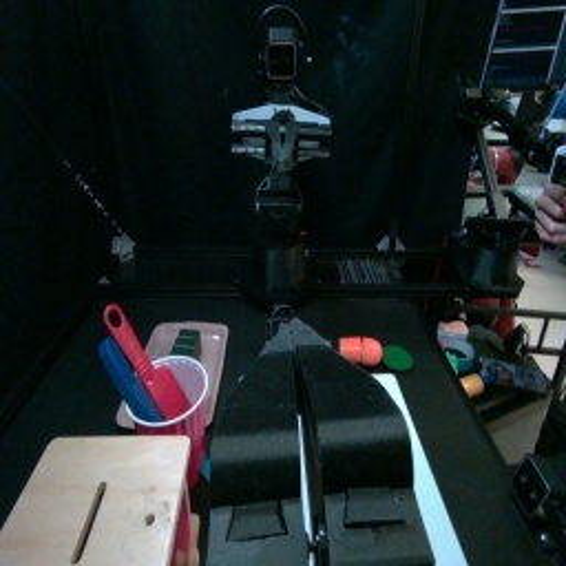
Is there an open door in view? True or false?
false

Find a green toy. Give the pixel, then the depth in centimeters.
x=401, y=354, 61 centimeters

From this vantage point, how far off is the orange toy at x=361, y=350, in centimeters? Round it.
about 58 centimeters

